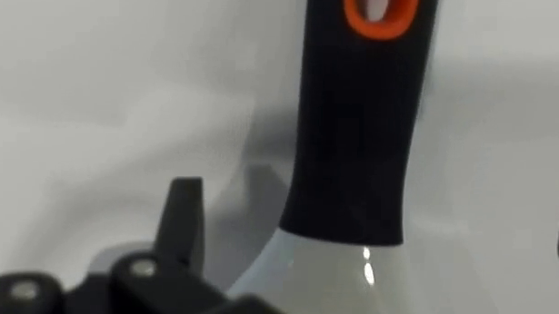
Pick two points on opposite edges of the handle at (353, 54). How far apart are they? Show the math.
Physical size ≈ 3.4 cm
Endpoints: (304, 47), (425, 65)
Size in the image = √((425 - 304)² + (65 - 47)²) = 122 px
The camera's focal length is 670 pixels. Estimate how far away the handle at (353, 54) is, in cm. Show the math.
Depth = focal length × physical size / size in the image = 670 × 3.4 / 122 = 18.7 cm
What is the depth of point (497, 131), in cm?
21.9
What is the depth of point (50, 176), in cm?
21.3
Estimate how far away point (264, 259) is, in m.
0.218
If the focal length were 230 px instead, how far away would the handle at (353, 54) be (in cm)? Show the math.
Depth = focal length × physical size / size in the image = 230 × 3.4 / 122 = 6.4 cm
